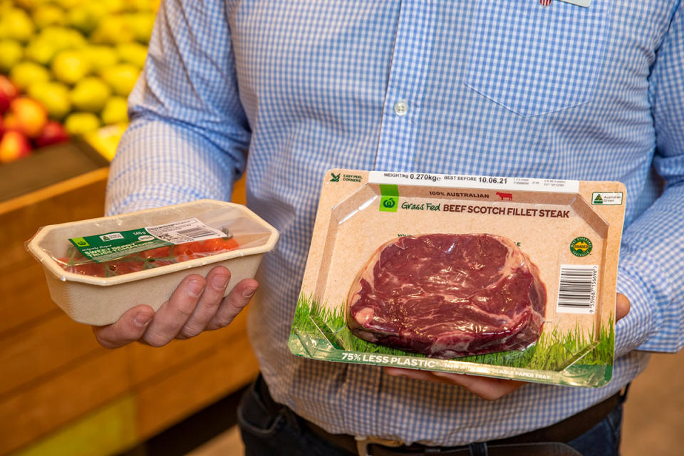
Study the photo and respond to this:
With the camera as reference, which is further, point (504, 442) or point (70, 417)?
point (70, 417)

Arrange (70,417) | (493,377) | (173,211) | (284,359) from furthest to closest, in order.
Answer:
1. (70,417)
2. (284,359)
3. (173,211)
4. (493,377)

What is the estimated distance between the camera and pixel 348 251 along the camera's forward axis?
3.29 feet

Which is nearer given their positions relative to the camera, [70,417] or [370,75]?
[370,75]

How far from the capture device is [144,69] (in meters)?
1.39

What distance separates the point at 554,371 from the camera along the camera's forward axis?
84cm

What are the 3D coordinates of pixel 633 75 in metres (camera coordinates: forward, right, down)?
(1.04, 0.50, -0.26)

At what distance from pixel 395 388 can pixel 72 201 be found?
1.34m

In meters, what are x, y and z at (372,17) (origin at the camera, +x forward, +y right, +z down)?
(1.09, 0.05, -0.38)

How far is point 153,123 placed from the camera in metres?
1.33

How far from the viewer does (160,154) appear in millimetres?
1253

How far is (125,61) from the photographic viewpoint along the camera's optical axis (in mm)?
2467

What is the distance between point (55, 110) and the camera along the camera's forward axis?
2246mm

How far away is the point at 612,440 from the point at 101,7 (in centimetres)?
238

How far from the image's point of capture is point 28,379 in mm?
2033

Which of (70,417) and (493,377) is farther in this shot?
(70,417)

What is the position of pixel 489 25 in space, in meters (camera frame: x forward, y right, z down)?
(1.03, 0.25, -0.34)

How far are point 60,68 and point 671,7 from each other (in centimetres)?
209

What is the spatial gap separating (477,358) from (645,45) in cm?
60

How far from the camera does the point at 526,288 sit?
0.92m

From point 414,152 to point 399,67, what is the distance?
15 centimetres

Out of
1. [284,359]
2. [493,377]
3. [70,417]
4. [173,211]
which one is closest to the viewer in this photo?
[493,377]

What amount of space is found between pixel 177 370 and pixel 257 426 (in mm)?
1159
